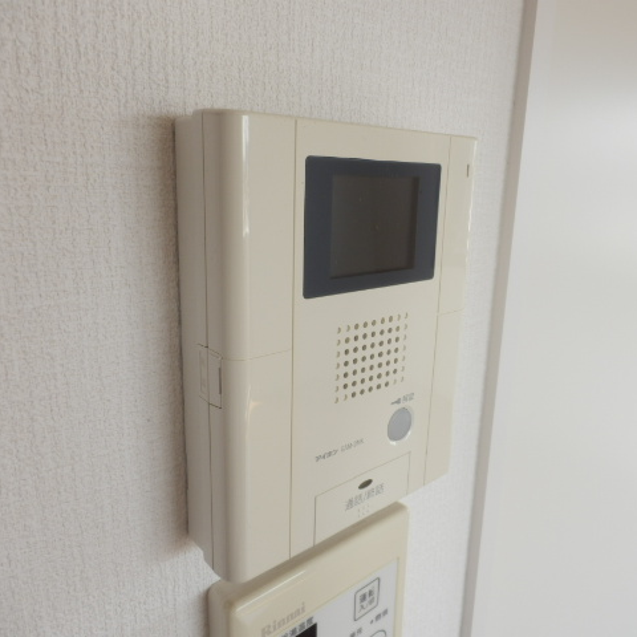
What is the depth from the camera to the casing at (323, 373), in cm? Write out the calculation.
Edge pixels: (245, 111), (245, 581)
Physical span across the view ≈ 23.1 cm
Apparent span = 581 − 111 = 470 px
Focal length ≈ 590 px
Depth = focal length × physical span / apparent span = 590 × 23.1 / 470 = 29.0 cm
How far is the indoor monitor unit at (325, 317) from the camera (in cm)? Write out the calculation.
Edge pixels: (247, 111), (247, 580)
Physical span across the view ≈ 23.0 cm
Apparent span = 580 − 111 = 469 px
Depth = focal length × physical span / apparent span = 590 × 23.0 / 469 = 28.9 cm
